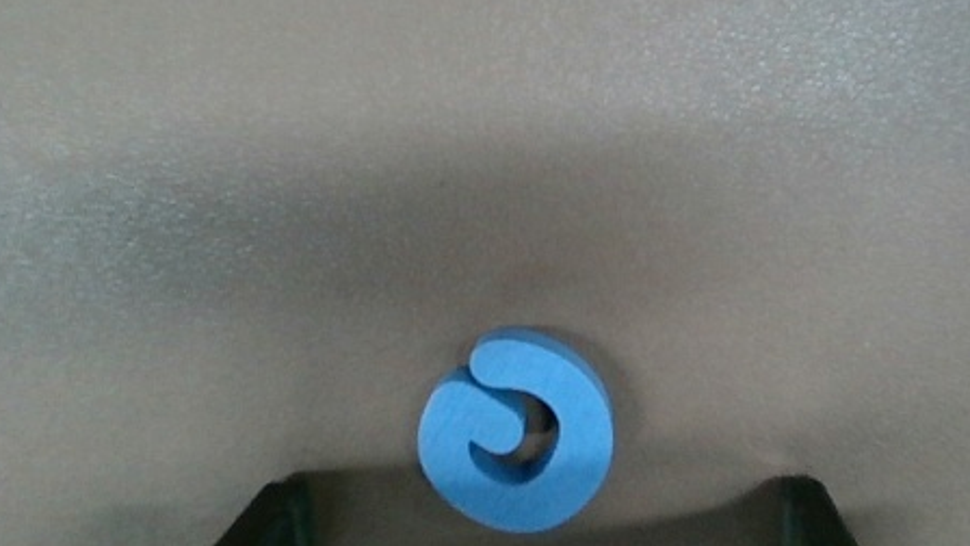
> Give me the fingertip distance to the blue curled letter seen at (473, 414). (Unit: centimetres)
It's 3.6 cm.
